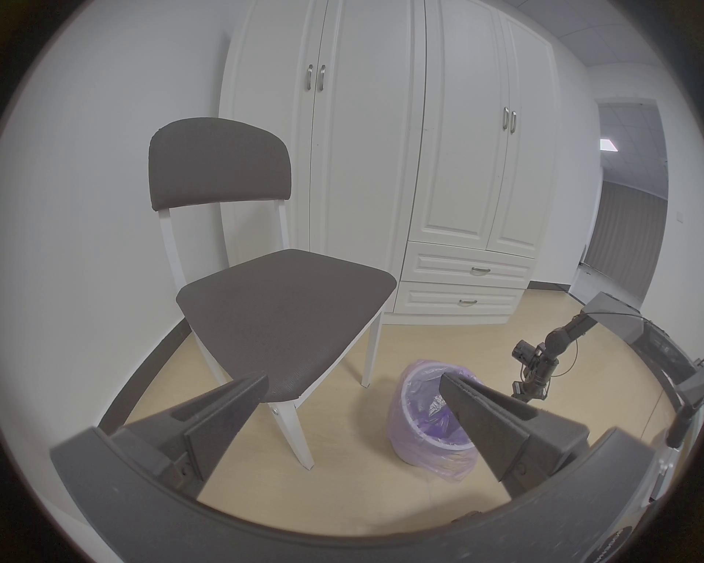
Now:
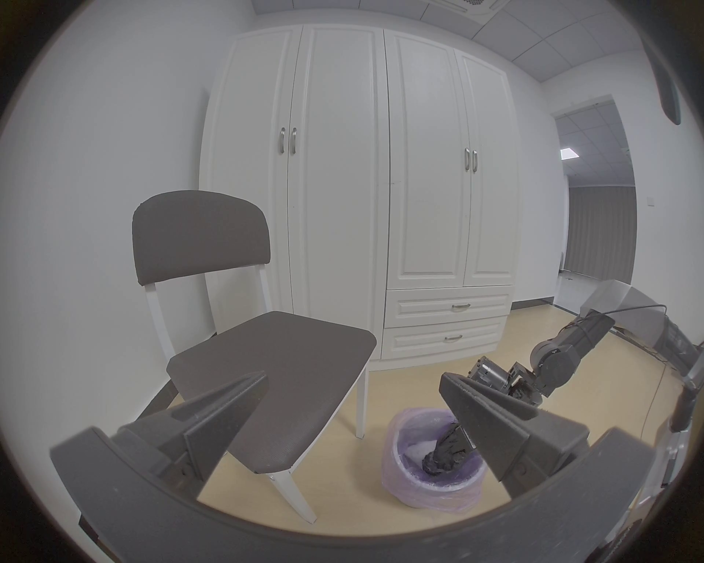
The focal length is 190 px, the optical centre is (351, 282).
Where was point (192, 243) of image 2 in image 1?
[211, 169]
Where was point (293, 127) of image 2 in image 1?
[322, 65]
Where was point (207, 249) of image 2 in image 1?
[226, 177]
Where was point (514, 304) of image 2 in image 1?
[531, 282]
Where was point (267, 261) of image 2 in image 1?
[287, 197]
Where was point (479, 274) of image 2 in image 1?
[503, 240]
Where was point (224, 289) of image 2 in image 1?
[241, 224]
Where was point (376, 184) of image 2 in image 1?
[407, 129]
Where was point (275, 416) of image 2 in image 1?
[287, 342]
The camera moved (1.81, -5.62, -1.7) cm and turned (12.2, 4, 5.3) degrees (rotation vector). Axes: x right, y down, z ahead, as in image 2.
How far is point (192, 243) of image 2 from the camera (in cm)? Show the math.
Match in image 1: (211, 169)
Lens distortion: too large to triangulate
Depth ≈ 35.7 cm
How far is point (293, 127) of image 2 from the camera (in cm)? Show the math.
Match in image 1: (322, 65)
Lens distortion: too large to triangulate
Depth ≈ 59.6 cm
